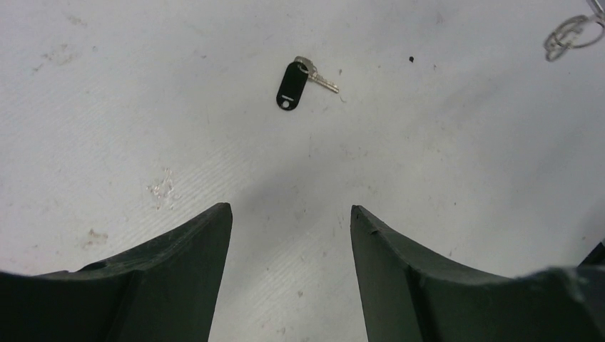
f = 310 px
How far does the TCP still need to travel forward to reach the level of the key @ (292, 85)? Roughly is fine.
0.17 m
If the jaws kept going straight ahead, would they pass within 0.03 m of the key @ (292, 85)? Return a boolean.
False
